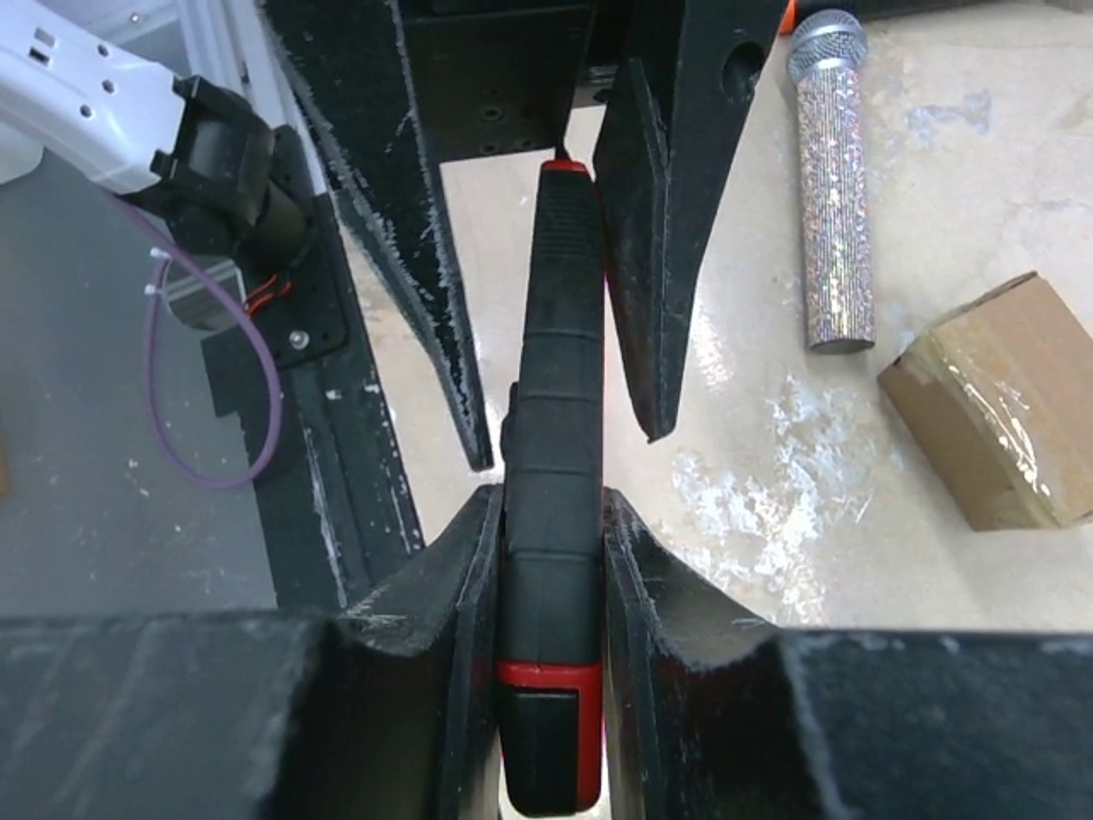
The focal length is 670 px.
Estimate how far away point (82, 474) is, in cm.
51.2
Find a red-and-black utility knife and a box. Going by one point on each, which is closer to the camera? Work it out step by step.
Red-and-black utility knife: pixel (552, 434), depth ≈ 12.1 cm
Box: pixel (993, 388), depth ≈ 32.1 cm
Depths: 12.1 < 32.1
Answer: red-and-black utility knife
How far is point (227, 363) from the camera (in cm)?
50.6
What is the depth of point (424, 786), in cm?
6.4
